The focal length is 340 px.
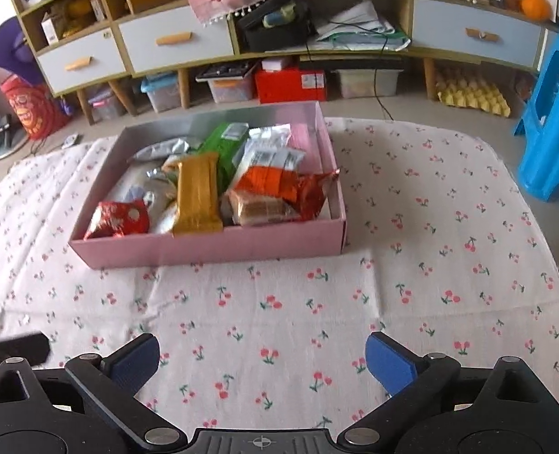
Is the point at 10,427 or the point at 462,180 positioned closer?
the point at 10,427

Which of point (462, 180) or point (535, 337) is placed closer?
point (535, 337)

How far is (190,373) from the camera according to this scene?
0.786 feet

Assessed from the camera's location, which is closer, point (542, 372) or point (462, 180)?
point (542, 372)

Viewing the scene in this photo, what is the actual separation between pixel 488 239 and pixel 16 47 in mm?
1611

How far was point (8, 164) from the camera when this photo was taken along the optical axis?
4.030ft

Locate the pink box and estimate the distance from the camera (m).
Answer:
[212,250], 0.294 m

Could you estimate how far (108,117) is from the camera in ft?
4.077

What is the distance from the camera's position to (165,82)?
1123 mm

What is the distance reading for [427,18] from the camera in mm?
825

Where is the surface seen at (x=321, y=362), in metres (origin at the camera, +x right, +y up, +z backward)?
(0.032, -0.100, -0.238)

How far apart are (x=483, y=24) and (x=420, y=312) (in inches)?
40.74

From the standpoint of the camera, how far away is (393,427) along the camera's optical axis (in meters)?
0.057

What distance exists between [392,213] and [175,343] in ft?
0.774

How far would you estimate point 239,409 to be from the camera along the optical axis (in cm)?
21.9

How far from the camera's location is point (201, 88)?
120.4 centimetres

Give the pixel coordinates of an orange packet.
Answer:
(275, 180)

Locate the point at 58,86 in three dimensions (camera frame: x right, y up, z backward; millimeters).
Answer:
(-862, 582, -1066)

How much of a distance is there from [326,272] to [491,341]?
156 mm
